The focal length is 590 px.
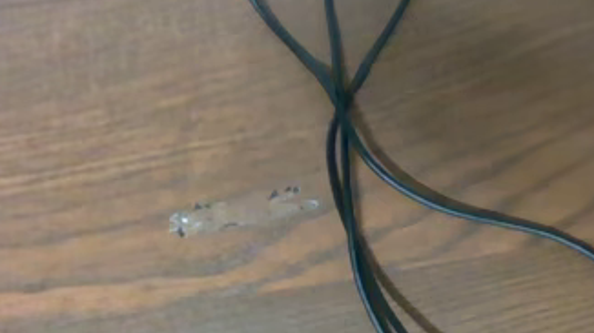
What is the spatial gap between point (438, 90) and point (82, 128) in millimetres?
204

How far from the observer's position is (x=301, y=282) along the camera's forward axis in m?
0.31

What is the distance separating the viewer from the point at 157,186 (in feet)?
1.12

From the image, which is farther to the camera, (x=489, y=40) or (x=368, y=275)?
(x=489, y=40)

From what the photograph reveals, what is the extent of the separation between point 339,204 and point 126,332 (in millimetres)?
131

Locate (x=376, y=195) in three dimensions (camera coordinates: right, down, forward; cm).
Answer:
(4.4, 1.6, 31.8)

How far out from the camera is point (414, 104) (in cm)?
33.0

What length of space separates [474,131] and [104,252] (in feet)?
0.70

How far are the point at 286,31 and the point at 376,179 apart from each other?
10.4 centimetres

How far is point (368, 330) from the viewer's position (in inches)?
11.71

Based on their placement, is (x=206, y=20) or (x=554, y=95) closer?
(x=554, y=95)

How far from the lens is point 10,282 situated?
0.34 meters

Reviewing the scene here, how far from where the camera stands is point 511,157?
0.31m

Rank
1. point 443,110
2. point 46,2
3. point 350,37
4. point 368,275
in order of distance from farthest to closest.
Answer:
point 46,2 → point 350,37 → point 443,110 → point 368,275

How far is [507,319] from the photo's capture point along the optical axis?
287 millimetres

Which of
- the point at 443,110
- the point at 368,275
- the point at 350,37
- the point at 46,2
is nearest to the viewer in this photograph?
the point at 368,275

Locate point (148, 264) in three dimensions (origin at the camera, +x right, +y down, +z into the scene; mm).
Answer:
(-79, 54, 327)

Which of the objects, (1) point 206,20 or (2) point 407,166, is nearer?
(2) point 407,166

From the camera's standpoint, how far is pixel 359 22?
35.0cm

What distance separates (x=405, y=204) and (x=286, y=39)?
0.392 feet

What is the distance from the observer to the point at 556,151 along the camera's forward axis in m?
0.31

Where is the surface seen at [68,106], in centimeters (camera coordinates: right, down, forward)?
(-13.1, -3.4, 36.4)

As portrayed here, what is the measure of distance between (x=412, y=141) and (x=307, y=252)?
0.08m
